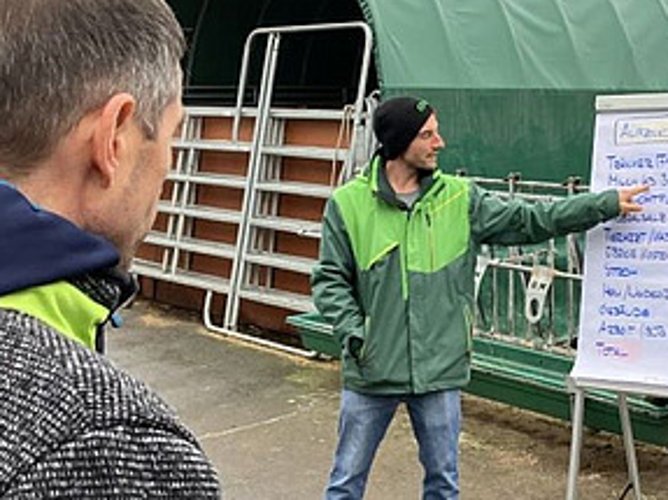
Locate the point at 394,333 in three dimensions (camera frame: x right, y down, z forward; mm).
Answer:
(222, 306, 4570)

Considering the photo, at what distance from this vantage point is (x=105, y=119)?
121cm

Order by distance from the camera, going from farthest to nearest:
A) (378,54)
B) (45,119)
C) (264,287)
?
1. (264,287)
2. (378,54)
3. (45,119)

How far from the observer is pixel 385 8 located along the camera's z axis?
854 centimetres

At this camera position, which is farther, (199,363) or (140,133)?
(199,363)

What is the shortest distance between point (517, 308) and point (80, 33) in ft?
20.1

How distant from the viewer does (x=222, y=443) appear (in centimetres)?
694

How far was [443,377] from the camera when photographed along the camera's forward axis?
4590 millimetres

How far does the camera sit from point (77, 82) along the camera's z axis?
3.92 feet

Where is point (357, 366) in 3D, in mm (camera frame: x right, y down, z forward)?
(87, 427, 4618)

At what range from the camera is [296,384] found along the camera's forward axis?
8.11 metres

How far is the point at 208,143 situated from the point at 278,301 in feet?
6.40

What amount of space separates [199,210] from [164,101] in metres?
9.46

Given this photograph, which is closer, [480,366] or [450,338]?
[450,338]

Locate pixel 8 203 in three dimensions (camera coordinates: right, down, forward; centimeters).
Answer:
(-28, -4, 112)

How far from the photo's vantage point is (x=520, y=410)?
7261 mm

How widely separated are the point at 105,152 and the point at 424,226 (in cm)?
348

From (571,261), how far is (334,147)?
9.51 ft

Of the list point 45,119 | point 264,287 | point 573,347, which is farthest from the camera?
point 264,287

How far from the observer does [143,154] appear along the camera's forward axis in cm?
126

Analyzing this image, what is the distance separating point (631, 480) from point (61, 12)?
162 inches

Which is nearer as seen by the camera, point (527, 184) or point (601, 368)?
point (601, 368)

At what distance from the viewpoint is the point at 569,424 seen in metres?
6.78
